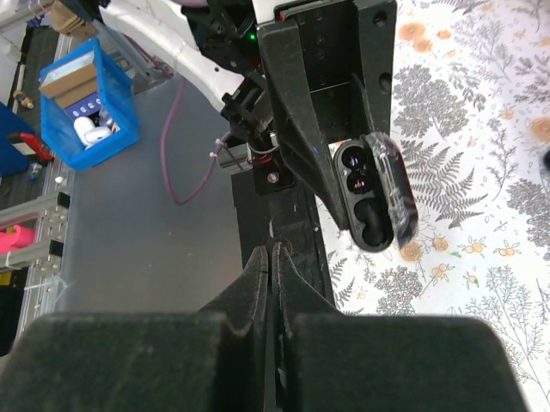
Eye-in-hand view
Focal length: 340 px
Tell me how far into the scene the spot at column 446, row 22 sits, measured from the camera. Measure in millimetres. 580 mm.
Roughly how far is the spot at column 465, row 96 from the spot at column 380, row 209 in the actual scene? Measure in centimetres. 44.1 cm.
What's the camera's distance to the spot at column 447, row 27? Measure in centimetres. 57.6 cm.
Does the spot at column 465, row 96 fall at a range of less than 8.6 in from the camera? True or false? False.
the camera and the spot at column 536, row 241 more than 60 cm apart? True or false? False.
